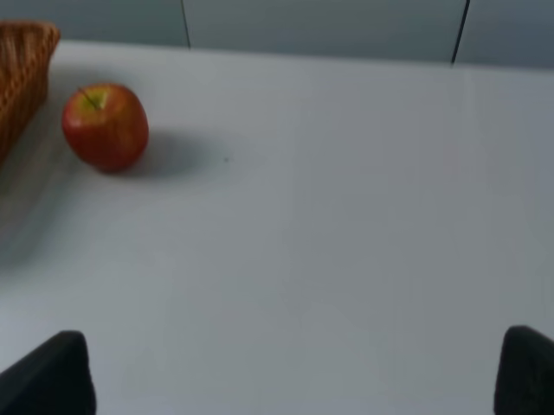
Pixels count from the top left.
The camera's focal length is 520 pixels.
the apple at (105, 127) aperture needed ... 78 millimetres.
